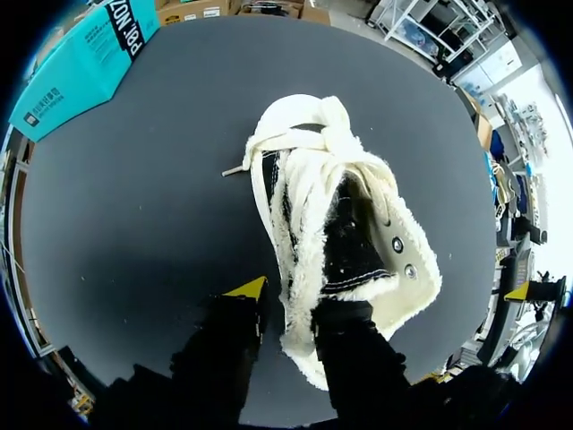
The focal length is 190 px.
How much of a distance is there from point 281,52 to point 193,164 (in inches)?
8.01

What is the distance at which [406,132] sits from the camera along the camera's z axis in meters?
0.217

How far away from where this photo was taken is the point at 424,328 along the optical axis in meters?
0.180

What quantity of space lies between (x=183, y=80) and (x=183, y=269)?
0.221 m

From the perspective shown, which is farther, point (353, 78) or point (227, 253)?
point (353, 78)

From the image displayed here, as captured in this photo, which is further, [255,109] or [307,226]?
[255,109]

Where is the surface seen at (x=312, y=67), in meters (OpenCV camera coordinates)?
(0.032, -0.195, 0.205)

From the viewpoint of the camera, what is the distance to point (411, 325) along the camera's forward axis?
176 millimetres

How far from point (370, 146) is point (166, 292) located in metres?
0.264

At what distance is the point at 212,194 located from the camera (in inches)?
6.26

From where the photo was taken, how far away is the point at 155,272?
0.138 meters

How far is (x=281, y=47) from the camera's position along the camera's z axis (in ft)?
0.668

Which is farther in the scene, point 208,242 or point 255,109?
point 255,109

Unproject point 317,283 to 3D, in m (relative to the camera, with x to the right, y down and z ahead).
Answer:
(0.011, 0.029, 0.069)

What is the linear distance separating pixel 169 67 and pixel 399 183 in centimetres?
34.5

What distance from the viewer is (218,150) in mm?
165

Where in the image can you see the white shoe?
(331, 224)

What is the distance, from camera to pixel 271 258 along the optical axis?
0.161 m
